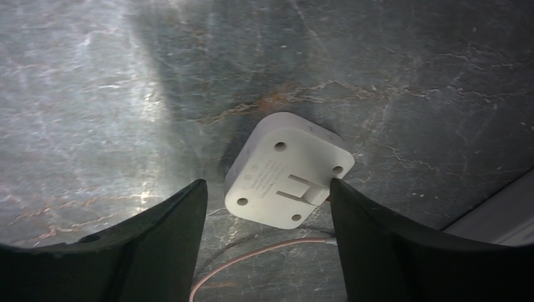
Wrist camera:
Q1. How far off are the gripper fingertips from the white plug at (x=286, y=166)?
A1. It measures 1.9 cm.

